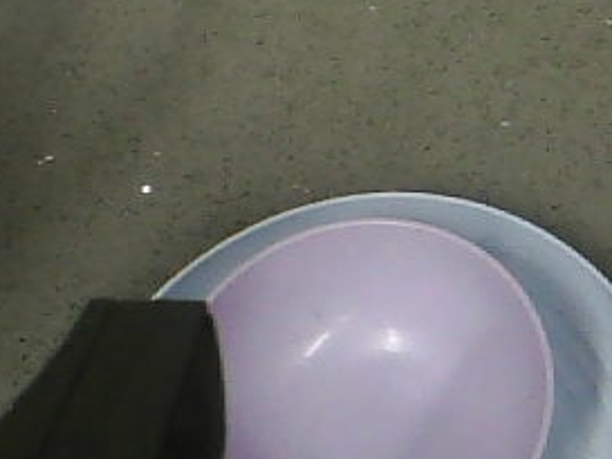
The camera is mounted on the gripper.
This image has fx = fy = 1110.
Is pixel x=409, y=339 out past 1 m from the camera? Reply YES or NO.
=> NO
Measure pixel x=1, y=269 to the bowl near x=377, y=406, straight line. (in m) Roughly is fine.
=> 0.19 m
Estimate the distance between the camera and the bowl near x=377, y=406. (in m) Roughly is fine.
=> 0.43 m
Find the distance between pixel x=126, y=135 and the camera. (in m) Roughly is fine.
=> 0.56 m
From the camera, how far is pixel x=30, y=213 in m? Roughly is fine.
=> 0.54 m
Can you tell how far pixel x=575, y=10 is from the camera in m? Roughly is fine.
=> 0.54 m
